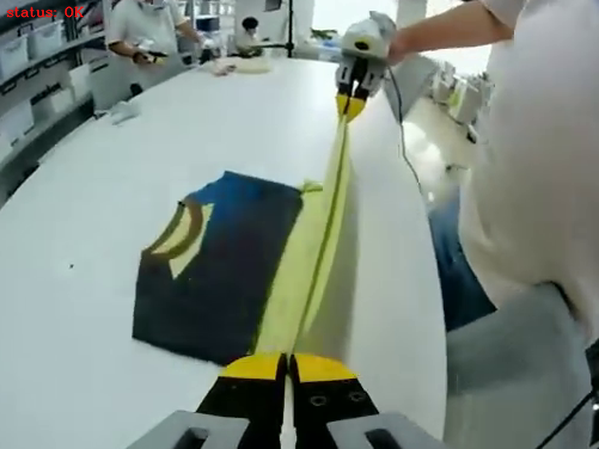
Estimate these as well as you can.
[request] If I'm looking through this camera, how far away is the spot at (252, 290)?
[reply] Approximately 308mm.
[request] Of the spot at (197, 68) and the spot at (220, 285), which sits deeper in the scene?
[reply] The spot at (197, 68).
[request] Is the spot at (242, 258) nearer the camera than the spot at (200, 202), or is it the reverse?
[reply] The spot at (242, 258).
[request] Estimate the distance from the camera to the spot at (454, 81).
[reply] Approximately 3526mm.
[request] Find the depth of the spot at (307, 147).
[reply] Approximately 584mm.
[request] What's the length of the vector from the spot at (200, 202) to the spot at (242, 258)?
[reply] Approximately 147mm.
